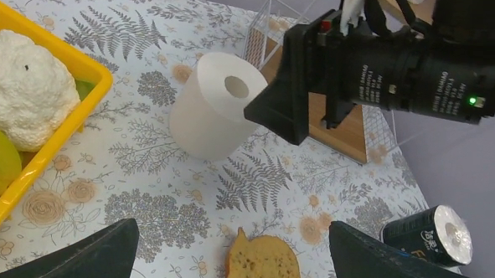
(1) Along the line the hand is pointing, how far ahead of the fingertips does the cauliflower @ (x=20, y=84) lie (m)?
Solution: Roughly 0.175m ahead of the tips.
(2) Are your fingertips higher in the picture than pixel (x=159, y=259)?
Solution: Yes.
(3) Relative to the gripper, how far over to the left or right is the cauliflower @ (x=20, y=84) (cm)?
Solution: 19.3cm to the left or so.
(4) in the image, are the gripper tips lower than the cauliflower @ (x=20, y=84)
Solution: Yes.
